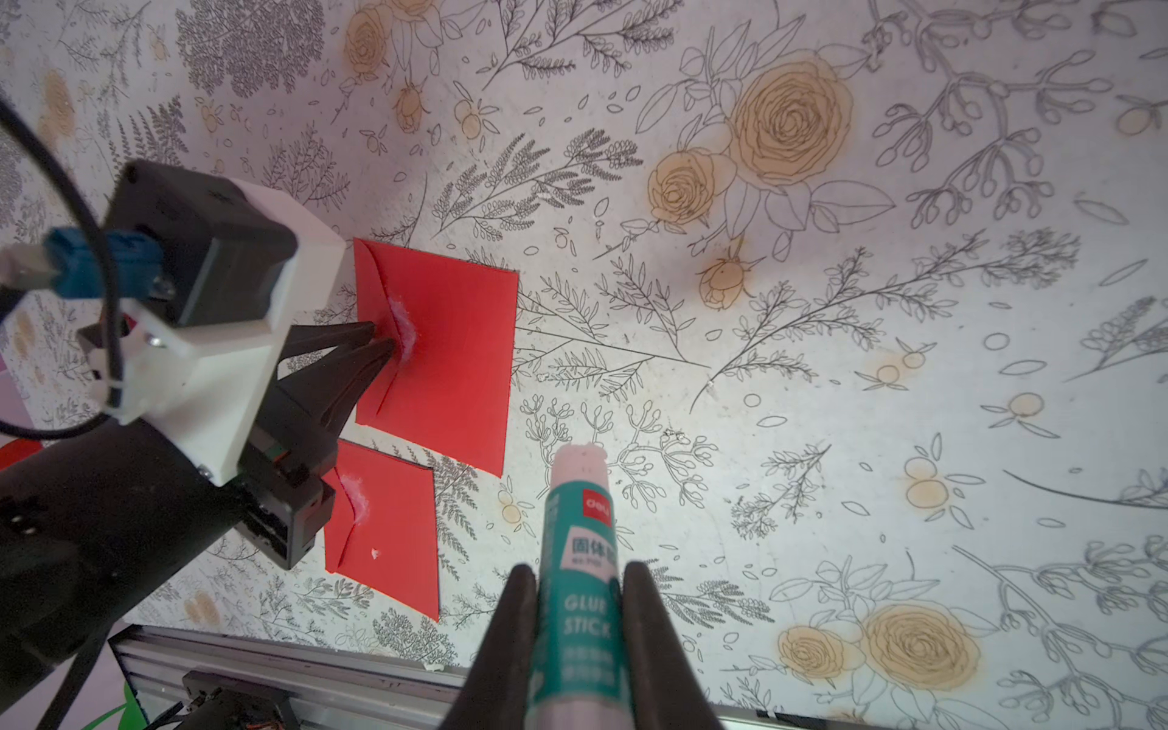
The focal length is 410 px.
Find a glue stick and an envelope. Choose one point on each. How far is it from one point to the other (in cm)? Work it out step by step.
Glue stick: at (578, 690), depth ≈ 6.0 cm
Envelope: at (440, 302), depth ≈ 21.6 cm
Gap in the image plane ≈ 10.3 cm
Depth gap = 21.6 - 6.0 = 15.6 cm
Straight-line distance = √(gap in the image plane² + depth gap²) = √(10.3² + 15.6²) = 18.7 cm
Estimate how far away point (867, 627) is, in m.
0.178
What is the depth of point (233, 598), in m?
0.356
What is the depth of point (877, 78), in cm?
13.5
